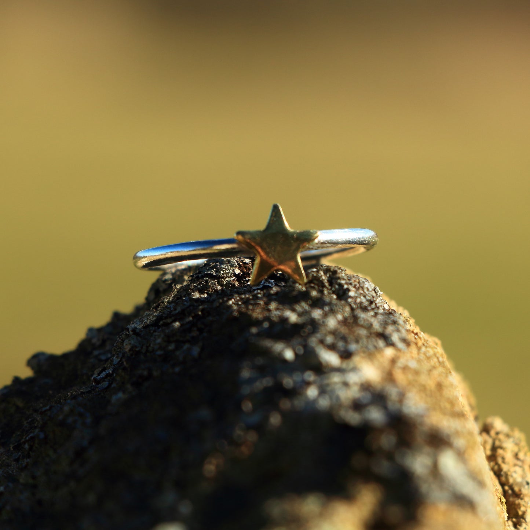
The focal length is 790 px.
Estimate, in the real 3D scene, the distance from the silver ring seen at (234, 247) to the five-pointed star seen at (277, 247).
0.5 centimetres
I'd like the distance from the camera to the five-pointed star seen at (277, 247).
6.1 centimetres
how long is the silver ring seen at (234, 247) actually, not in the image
2.1 centimetres
